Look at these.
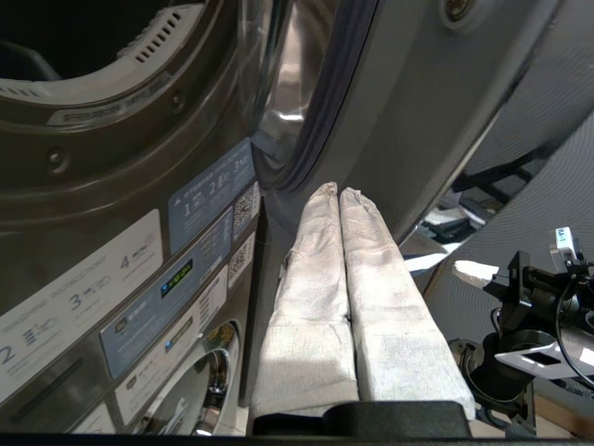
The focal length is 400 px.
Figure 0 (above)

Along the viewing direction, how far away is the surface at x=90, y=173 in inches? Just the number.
15.3
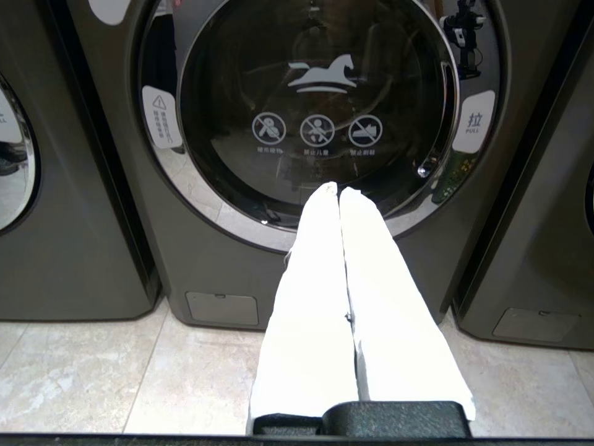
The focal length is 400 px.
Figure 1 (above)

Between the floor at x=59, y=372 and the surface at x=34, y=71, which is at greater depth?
floor at x=59, y=372
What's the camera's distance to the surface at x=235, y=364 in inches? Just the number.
37.5
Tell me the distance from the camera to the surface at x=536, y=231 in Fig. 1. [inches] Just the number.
29.4
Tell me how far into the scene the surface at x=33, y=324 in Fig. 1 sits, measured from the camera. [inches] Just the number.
40.1
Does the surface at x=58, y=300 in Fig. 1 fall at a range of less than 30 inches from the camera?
No.
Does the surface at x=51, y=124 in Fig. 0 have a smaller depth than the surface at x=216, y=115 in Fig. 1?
Yes.
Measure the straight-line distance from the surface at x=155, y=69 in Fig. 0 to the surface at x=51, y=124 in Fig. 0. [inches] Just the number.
5.8
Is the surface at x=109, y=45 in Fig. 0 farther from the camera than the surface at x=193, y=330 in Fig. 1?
No.
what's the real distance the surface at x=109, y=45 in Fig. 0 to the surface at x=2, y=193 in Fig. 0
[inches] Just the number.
7.1
